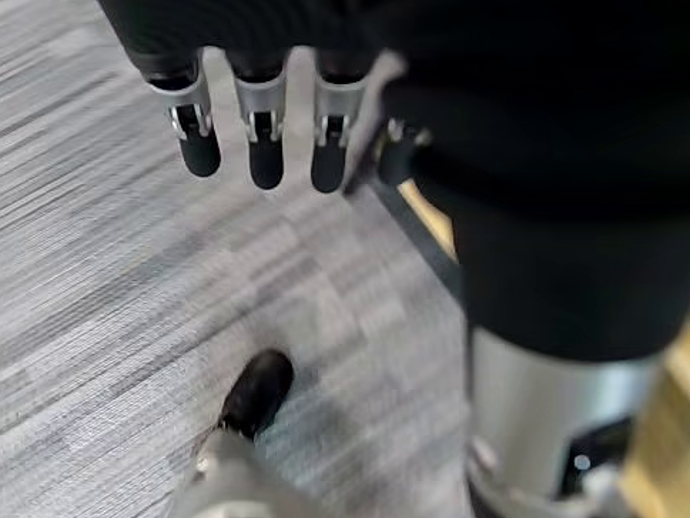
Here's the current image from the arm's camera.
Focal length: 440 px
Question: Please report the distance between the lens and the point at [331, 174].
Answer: 19.9 cm

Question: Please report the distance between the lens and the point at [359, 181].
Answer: 66.9 cm

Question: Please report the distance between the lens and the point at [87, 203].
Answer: 61.1 cm

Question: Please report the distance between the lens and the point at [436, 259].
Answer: 66.0 cm

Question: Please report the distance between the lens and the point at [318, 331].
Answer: 61.6 cm

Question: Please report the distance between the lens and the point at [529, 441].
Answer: 11.2 cm

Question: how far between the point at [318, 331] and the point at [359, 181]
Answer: 23.2 cm

